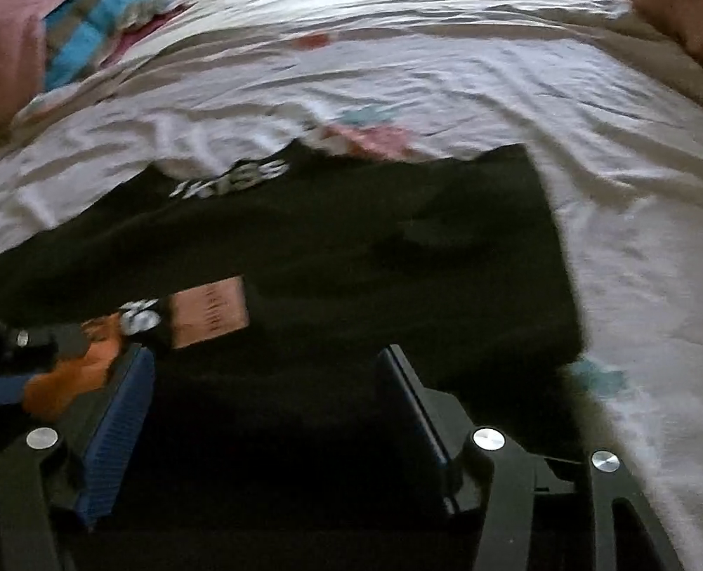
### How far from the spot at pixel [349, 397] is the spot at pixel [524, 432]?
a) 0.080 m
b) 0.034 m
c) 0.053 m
a)

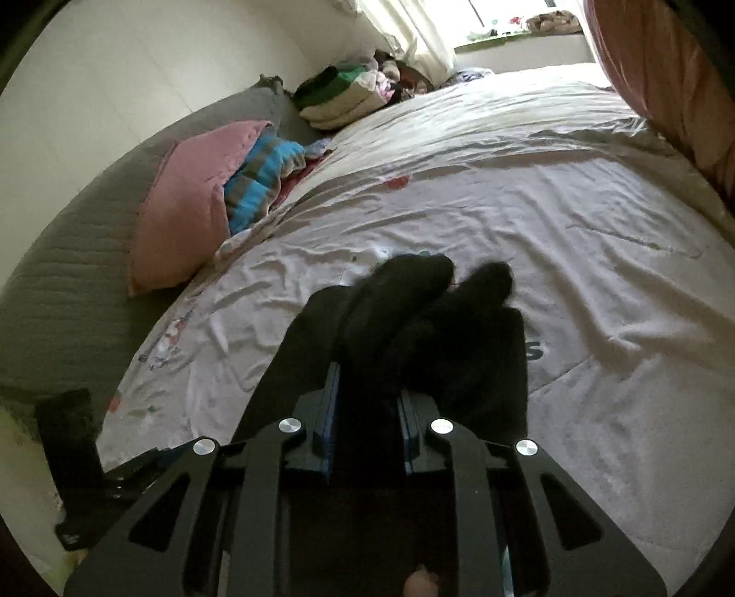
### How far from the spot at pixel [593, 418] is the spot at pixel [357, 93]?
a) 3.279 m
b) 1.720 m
b)

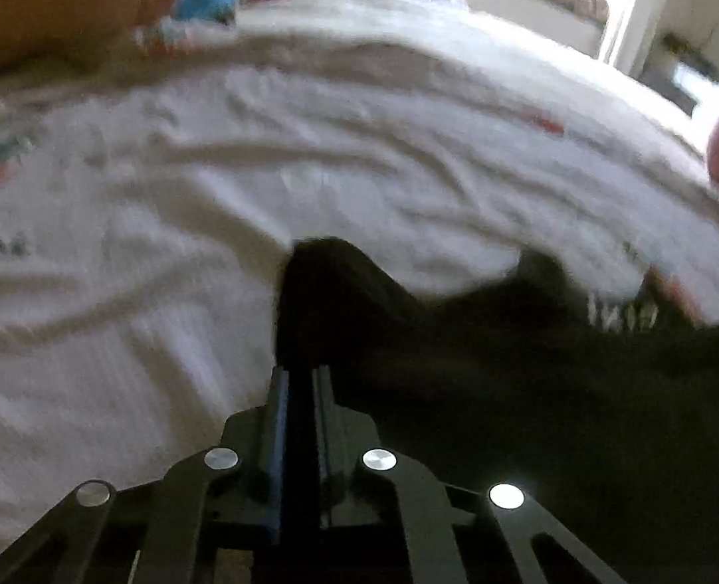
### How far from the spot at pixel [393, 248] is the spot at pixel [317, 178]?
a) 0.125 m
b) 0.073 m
b)

